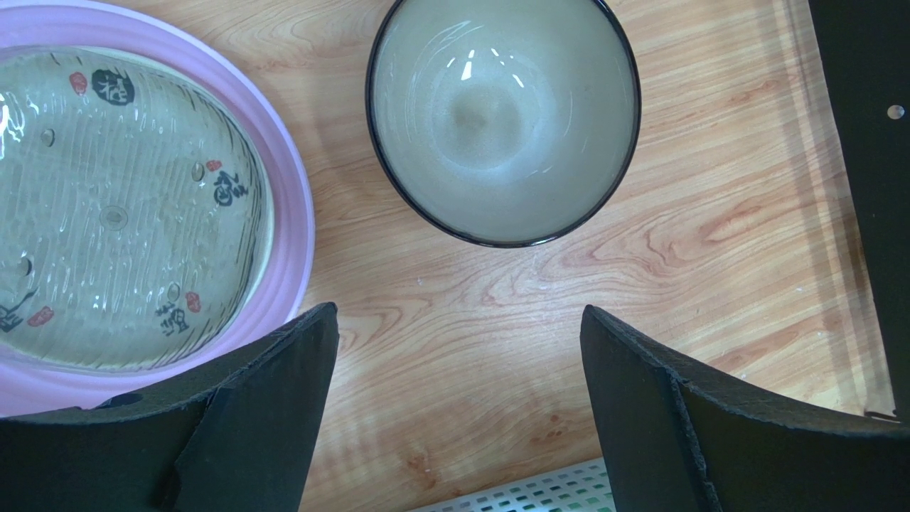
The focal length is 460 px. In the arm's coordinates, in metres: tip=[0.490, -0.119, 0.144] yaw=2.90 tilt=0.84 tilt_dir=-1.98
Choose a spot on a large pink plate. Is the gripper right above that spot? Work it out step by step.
Large pink plate: at (294, 203)
Spot straight below the gripper: (420, 280)
Offset right in the picture ≈ -0.066 m
Offset up in the picture ≈ 0.042 m
Picture right, in the arm's axes = (cos(yaw), sin(yaw)) = (cos(2.90), sin(2.90)) = (-0.971, 0.239)
Picture up, in the arm's axes = (-sin(yaw), cos(yaw)) = (-0.239, -0.971)
Move = offset right · picture right + offset up · picture up = -0.066 · (-0.971, 0.239) + 0.042 · (-0.239, -0.971) = (0.054, -0.057) m
New position = tip + move = (0.490, -0.119) + (0.054, -0.057) = (0.544, -0.176) m
Length of the move = √(0.054² + (-0.057)²) = 0.079 m
Lined up (within 0.02 m)? 0.079 ≥ 0.02, so no
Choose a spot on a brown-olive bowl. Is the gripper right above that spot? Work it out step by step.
Brown-olive bowl: at (502, 107)
Spot straight below the gripper: (420, 280)
Offset right in the picture ≈ 0.044 m
Offset up in the picture ≈ 0.100 m
Picture right, in the arm's axes = (cos(yaw), sin(yaw)) = (cos(2.90), sin(2.90)) = (-0.971, 0.239)
Picture up, in the arm's axes = (-sin(yaw), cos(yaw)) = (-0.239, -0.971)
Move = offset right · picture right + offset up · picture up = 0.044 · (-0.971, 0.239) + 0.100 · (-0.239, -0.971) = (-0.067, -0.087) m
New position = tip + move = (0.490, -0.119) + (-0.067, -0.087) = (0.423, -0.206) m
Length of the move = √((-0.067)² + (-0.087)²) = 0.110 m
Lined up (within 0.02 m)? 0.110 ≥ 0.02, so no
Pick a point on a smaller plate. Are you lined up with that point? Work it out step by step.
Smaller plate: at (118, 213)
Spot straight below the gripper: (420, 280)
Offset right in the picture ≈ -0.153 m
Offset up in the picture ≈ 0.035 m
Picture right, in the arm's axes = (cos(yaw), sin(yaw)) = (cos(2.90), sin(2.90)) = (-0.971, 0.239)
Picture up, in the arm's axes = (-sin(yaw), cos(yaw)) = (-0.239, -0.971)
Move = offset right · picture right + offset up · picture up = -0.153 · (-0.971, 0.239) + 0.035 · (-0.239, -0.971) = (0.140, -0.071) m
New position = tip + move = (0.490, -0.119) + (0.140, -0.071) = (0.630, -0.190) m
Length of the move = √(0.140² + (-0.071)²) = 0.157 m
Lined up (within 0.02 m)? 0.157 ≥ 0.02, so no
